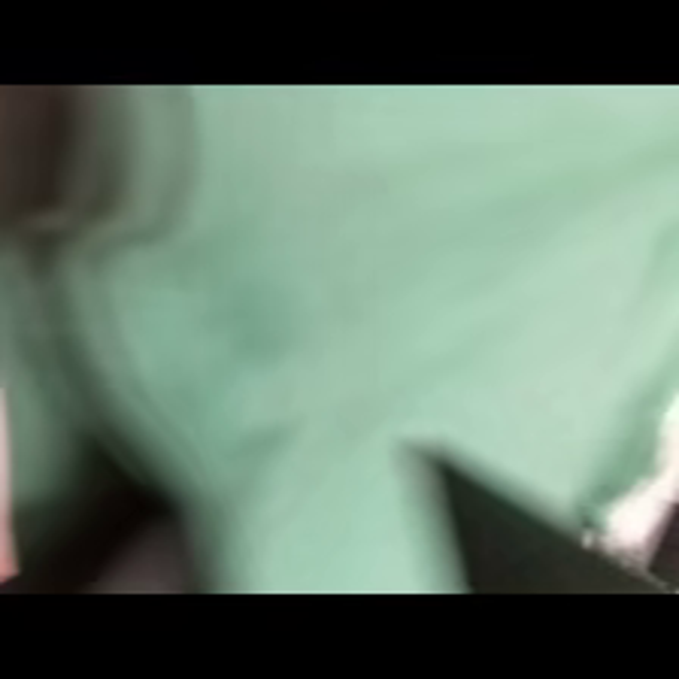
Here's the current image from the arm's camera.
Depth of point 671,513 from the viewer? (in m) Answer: Its depth is about 0.755 meters.
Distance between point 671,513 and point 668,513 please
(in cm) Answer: About 0.7 centimeters apart.
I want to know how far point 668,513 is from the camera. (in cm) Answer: The depth is 75.0 centimeters.
